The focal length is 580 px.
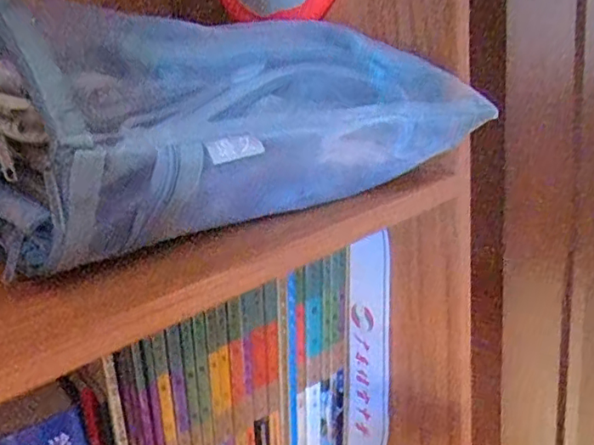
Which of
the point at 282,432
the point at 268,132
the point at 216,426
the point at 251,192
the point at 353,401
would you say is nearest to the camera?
the point at 268,132

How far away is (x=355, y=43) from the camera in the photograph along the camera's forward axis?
0.976 feet

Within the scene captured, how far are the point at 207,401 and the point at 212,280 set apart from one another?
0.518ft

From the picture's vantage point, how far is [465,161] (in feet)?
1.15

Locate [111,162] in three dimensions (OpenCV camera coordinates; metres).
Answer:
(-0.066, -0.021, 0.202)

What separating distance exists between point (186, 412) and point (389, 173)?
0.640ft

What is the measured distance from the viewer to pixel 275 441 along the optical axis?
16.69 inches

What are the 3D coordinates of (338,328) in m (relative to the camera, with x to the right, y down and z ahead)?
(0.032, 0.081, 0.445)

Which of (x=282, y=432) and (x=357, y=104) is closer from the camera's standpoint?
(x=357, y=104)

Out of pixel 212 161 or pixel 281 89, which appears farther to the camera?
pixel 281 89

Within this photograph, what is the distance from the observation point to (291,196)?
29.1 cm

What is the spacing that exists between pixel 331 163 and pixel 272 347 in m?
0.17

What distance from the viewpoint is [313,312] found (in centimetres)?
42.4

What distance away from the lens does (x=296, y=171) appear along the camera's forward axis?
0.27m

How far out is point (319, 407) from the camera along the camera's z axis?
44.9 centimetres

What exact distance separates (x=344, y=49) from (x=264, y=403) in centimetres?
24.9

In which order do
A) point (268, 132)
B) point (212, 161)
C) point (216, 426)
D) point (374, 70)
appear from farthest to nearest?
point (216, 426), point (374, 70), point (268, 132), point (212, 161)

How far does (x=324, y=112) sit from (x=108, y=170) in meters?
0.11

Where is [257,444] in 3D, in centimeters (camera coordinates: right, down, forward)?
(-2.8, 15.9, 41.1)

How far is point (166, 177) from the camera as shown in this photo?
220mm

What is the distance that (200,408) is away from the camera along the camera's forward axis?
0.37 m

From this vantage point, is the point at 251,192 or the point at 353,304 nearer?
the point at 251,192

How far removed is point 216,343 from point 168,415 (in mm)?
52
